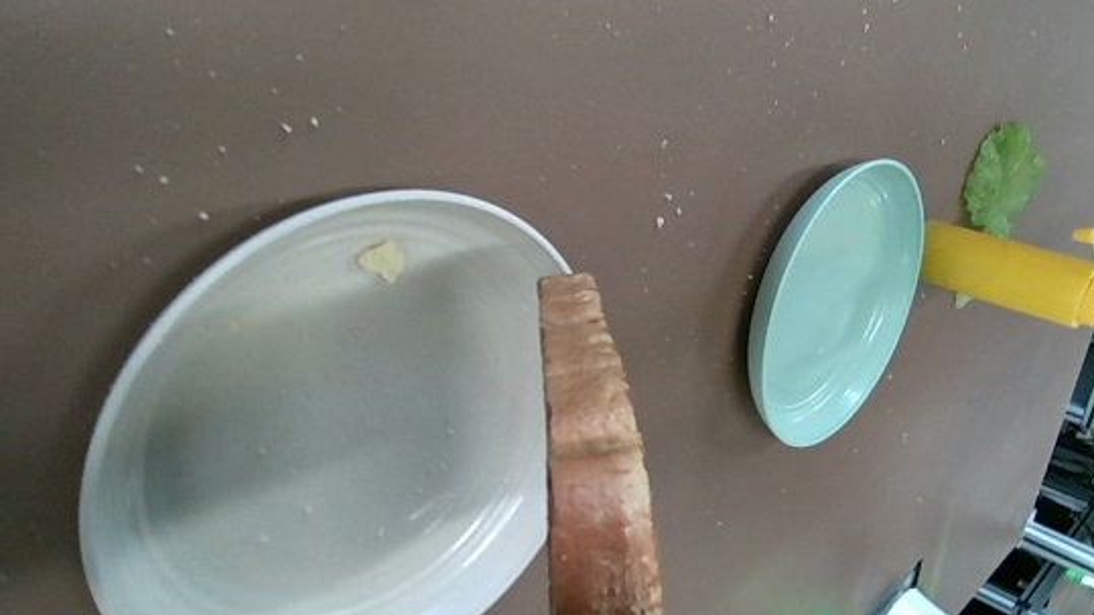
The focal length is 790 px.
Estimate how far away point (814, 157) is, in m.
0.480
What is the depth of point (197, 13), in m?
0.217
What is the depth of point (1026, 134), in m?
0.701
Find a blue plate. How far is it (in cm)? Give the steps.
Location: (837, 291)
Edge pixels: (783, 440), (884, 162)
Size in pixels = sqrt((884 - 783)^2 + (440 - 162)^2) = 296 px
Real size: about 19.2 cm
Depth = focal length * real size / size in pixels = 790 * 19.2 / 296 = 51.2 cm
